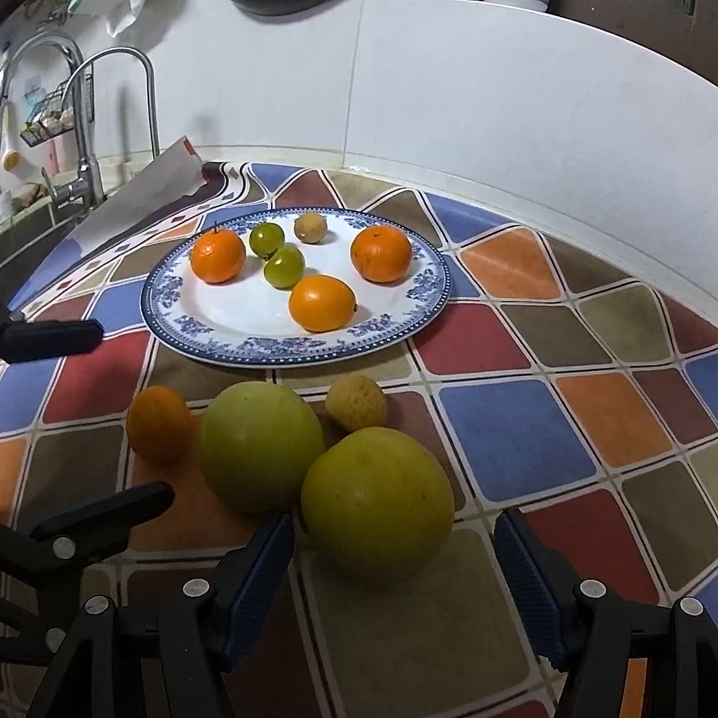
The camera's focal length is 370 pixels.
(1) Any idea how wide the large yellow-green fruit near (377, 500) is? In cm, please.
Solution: 4.5
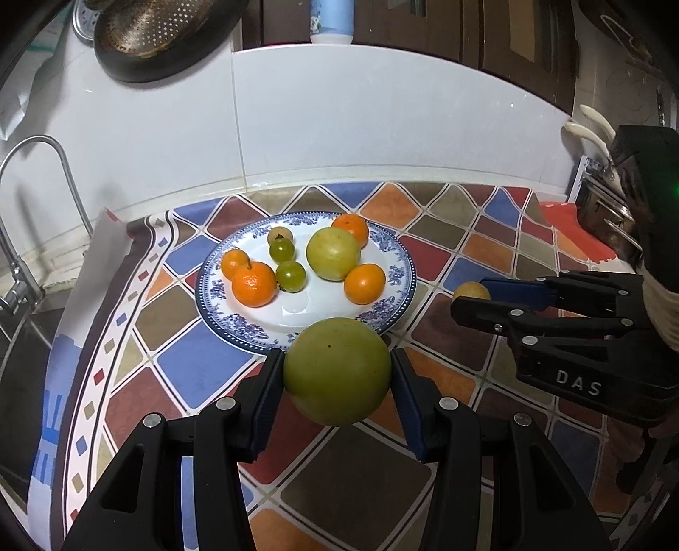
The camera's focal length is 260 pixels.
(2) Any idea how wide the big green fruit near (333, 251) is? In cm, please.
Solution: 4.6
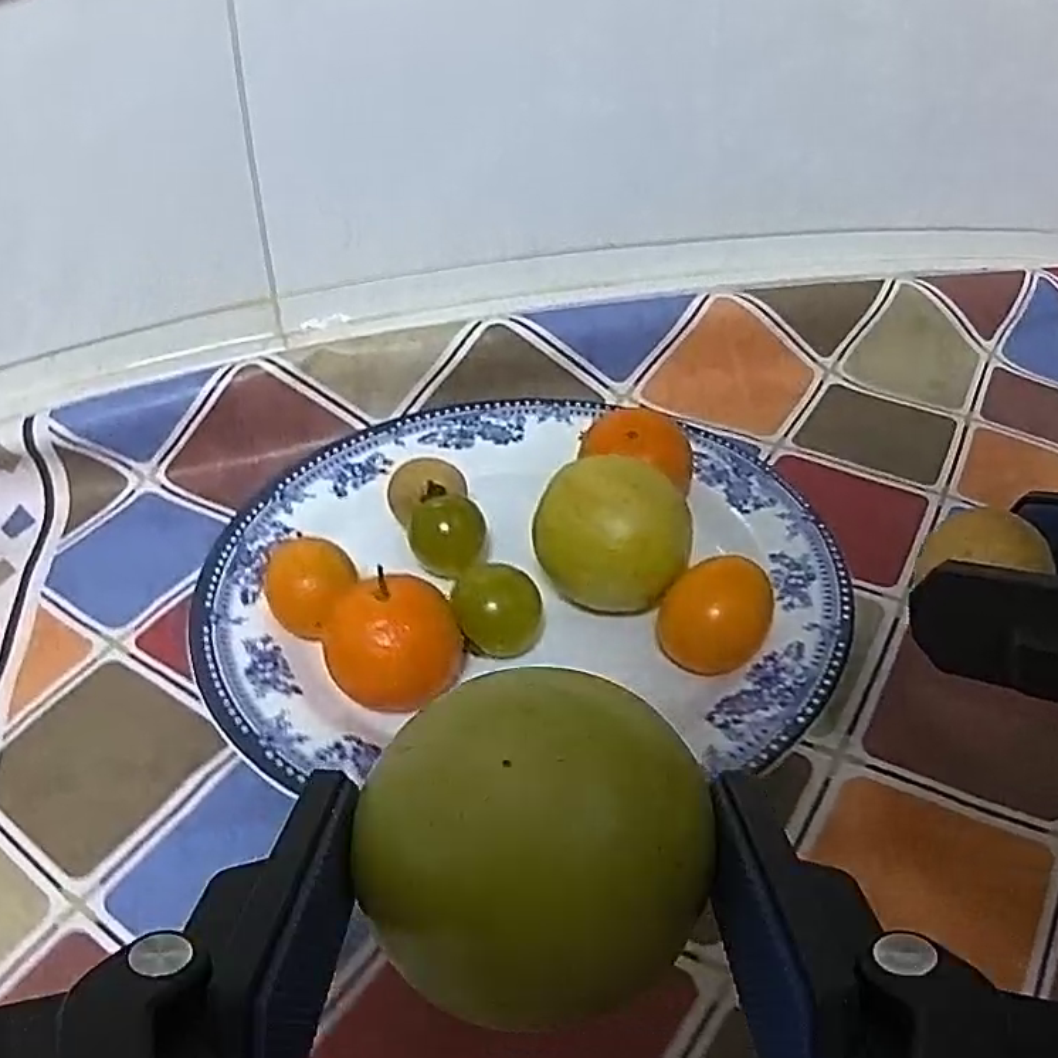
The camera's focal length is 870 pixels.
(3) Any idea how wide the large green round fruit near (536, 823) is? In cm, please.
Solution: 4.6
